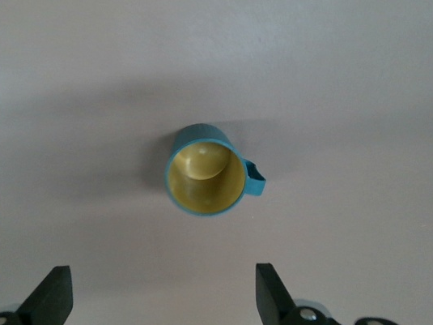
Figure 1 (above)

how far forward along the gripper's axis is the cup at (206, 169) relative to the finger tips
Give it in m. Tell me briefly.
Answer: That'd be 0.236 m.
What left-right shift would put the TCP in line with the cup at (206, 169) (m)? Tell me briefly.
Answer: Around 0.041 m right.
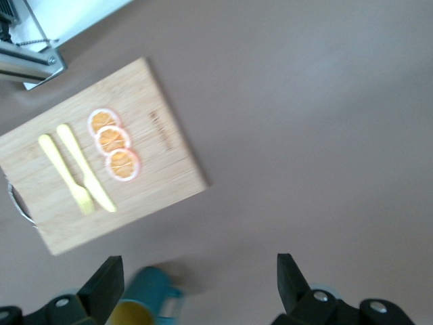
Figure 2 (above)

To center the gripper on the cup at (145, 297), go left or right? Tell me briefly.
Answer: Hmm, left.
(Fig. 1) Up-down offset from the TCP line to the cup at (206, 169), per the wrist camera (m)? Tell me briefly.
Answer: Jog 0.015 m up.
